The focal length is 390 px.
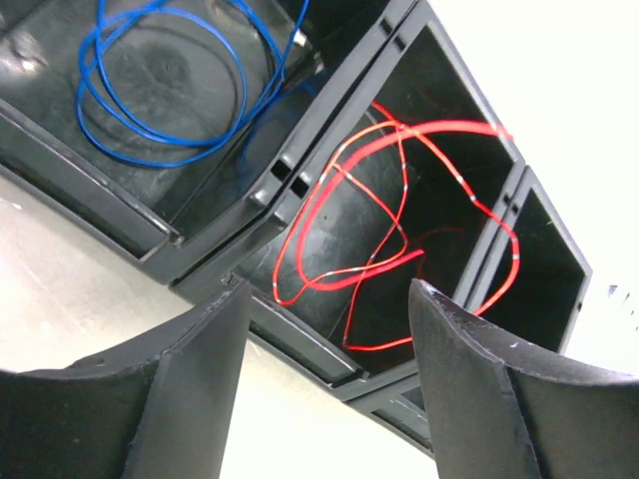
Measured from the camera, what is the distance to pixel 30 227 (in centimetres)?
16.8

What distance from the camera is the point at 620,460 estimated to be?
45 millimetres

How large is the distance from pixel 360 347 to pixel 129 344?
149mm

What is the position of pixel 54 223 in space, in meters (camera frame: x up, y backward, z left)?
(0.008, -0.173, 0.121)

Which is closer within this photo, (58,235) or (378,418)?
(58,235)

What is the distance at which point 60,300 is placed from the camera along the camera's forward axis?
6.87 inches

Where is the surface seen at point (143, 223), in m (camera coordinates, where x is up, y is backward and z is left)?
(0.007, -0.155, 0.072)

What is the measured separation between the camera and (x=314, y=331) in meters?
0.198

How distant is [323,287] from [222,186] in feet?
0.330

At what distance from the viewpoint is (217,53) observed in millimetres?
212

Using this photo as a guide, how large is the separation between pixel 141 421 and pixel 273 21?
0.229m

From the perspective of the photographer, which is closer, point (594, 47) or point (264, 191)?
point (264, 191)

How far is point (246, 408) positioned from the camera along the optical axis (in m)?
0.225

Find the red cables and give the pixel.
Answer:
(398, 205)

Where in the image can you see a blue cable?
(166, 92)

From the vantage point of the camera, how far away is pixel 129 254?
16.0 centimetres

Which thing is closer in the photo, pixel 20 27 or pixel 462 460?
pixel 462 460

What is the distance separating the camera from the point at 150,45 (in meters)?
0.193

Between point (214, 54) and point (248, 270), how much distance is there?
0.395ft
